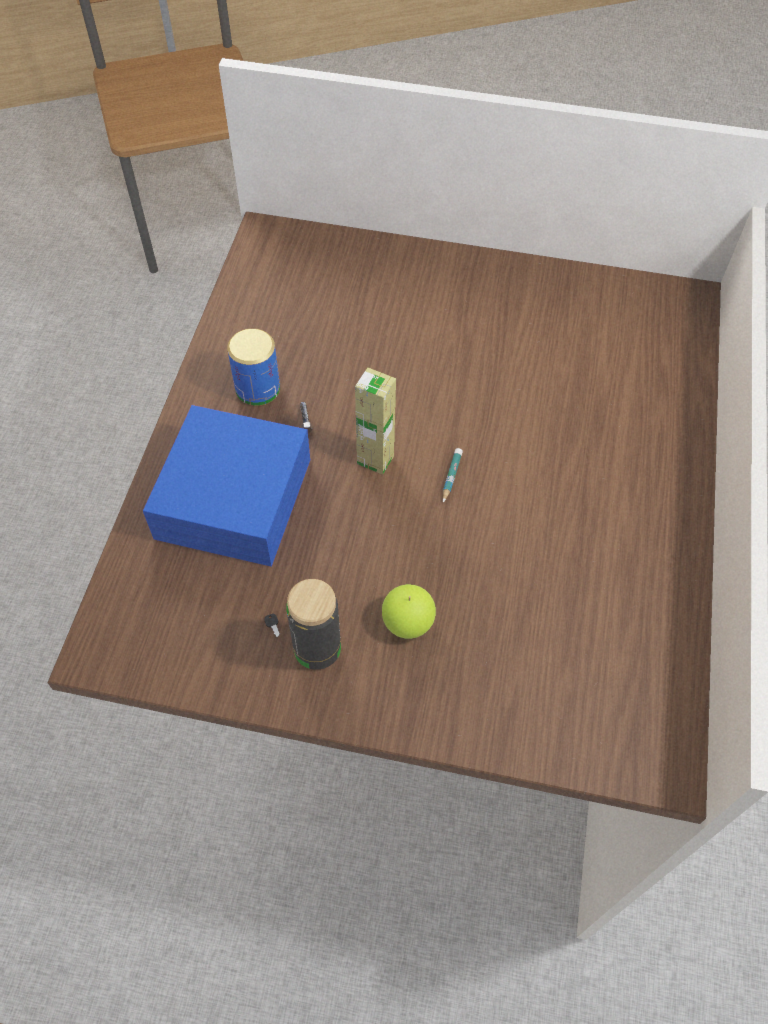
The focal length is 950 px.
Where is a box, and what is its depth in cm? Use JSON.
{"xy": [229, 485], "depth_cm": 138.3}
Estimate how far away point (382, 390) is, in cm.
133.7
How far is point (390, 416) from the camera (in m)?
1.401
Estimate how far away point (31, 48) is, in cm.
329.9
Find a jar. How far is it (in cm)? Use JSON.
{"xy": [314, 624], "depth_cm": 119.7}
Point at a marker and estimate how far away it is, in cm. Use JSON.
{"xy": [452, 473], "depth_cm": 148.1}
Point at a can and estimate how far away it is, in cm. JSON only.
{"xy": [254, 366], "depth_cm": 147.8}
